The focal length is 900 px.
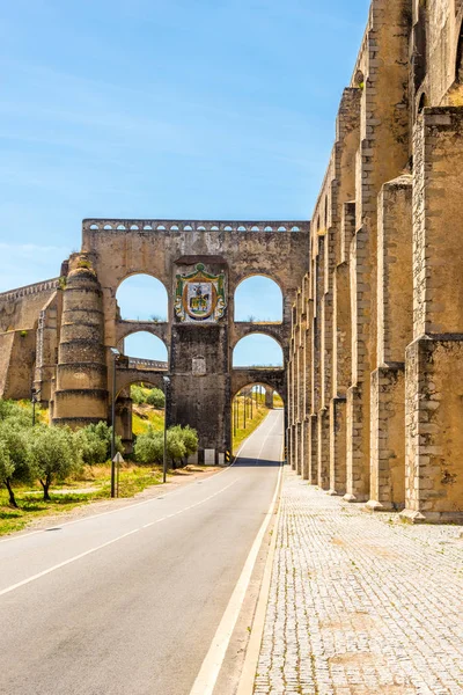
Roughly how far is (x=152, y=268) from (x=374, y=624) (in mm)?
58954

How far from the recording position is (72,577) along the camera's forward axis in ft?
34.3

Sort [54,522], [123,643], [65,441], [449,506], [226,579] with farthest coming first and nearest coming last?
[65,441], [54,522], [449,506], [226,579], [123,643]

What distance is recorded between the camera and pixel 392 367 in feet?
62.8

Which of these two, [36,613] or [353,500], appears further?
[353,500]

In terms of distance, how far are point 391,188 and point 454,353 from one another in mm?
5700

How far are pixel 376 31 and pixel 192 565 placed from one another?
735 inches

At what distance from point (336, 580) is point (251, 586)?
97cm

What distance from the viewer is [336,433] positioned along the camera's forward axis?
1094 inches

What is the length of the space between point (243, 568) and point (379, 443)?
8.29 m

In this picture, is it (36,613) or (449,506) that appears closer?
(36,613)

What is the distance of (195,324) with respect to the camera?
63.0 meters

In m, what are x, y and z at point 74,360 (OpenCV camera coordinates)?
(-10.62, 0.90, 60.75)

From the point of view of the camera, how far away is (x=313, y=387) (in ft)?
130

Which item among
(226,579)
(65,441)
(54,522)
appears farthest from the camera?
(65,441)

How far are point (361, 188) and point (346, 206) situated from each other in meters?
3.64

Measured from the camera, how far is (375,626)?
22.5 feet

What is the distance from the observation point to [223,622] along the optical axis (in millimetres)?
7672

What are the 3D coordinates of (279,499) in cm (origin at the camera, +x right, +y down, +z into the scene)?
(150, 474, 2794)

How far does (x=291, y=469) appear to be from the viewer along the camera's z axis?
55.4 metres

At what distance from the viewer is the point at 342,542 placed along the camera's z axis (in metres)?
13.5

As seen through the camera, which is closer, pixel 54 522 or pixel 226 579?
pixel 226 579

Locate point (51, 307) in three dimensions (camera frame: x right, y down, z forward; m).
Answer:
(-14.07, -3.12, 70.12)
